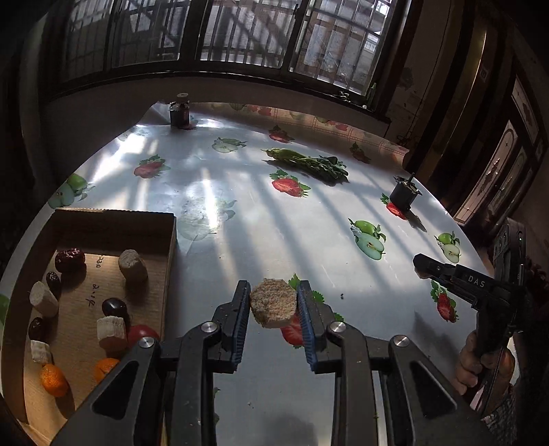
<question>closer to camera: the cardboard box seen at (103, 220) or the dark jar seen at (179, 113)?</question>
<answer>cardboard box</answer>
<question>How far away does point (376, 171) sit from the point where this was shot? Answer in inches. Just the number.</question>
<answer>22.4</answer>
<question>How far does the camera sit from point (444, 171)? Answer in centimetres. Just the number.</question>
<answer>103.0</answer>
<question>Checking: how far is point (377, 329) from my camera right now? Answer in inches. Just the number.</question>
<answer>8.3</answer>
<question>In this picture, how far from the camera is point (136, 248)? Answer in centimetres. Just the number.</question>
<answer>21.2</answer>
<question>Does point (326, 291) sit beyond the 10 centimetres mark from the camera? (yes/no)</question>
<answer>yes</answer>
